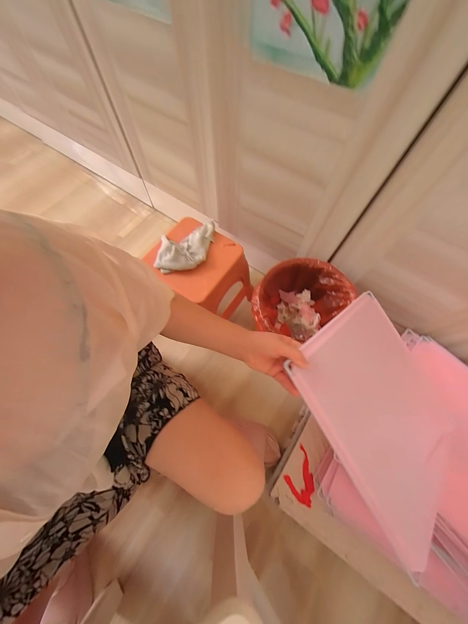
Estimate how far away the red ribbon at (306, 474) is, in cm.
58.9
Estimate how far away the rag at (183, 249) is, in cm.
59.5
